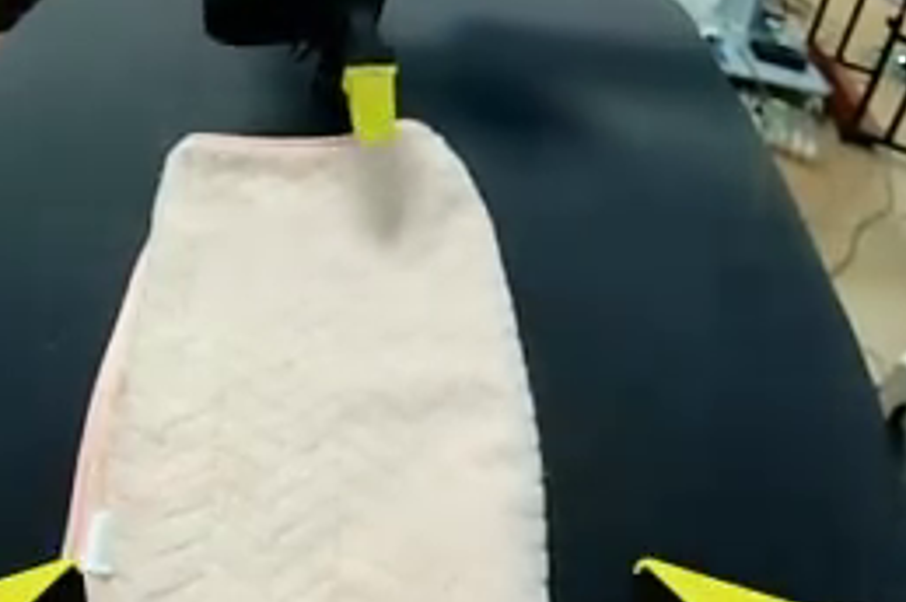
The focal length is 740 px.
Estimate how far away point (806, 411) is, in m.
0.356
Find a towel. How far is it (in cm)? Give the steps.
Location: (323, 446)
Opposite edges: (75, 482), (538, 430)
Apparent span = sqrt((538 - 75)**2 + (482 - 430)**2) = 466 px
Physical span ~ 20.4 cm
Depth = focal length * physical span / apparent span = 740 * 20.4 / 466 = 32.4 cm
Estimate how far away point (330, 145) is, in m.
0.422
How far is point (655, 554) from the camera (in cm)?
29.9
